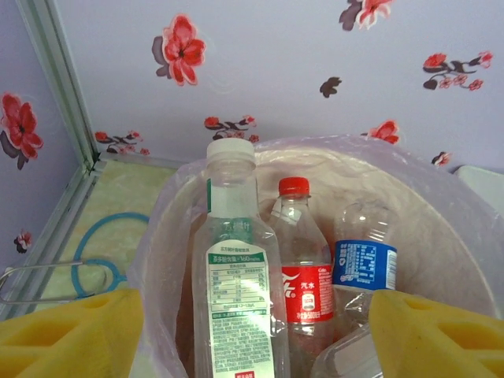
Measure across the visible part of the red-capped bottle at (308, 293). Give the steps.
Physical size ≈ 15.5 cm
Opposite edges: (292, 177), (317, 356)
Size in the image = √((317 − 292)² + (356 − 177)²) = 181 px
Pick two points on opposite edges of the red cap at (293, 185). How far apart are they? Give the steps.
Physical size ≈ 2.9 cm
Opposite edges: (279, 186), (308, 185)
Size in the image = √((308 − 279)² + (186 − 185)²) = 29 px
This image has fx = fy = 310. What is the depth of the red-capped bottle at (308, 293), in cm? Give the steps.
Distance = focal length × physical size ÷ size in the image = 310 × 15.5 ÷ 181 = 26.5 cm
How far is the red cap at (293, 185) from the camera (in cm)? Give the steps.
Distance = focal length × physical size ÷ size in the image = 310 × 2.9 ÷ 29 = 31.0 cm
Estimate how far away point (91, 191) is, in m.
0.607
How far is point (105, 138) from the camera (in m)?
0.659
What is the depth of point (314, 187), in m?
0.336
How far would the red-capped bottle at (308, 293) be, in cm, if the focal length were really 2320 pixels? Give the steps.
Distance = focal length × physical size ÷ size in the image = 2320 × 15.5 ÷ 181 = 198.7 cm
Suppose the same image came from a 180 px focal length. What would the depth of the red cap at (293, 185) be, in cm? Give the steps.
Distance = focal length × physical size ÷ size in the image = 180 × 2.9 ÷ 29 = 18.0 cm
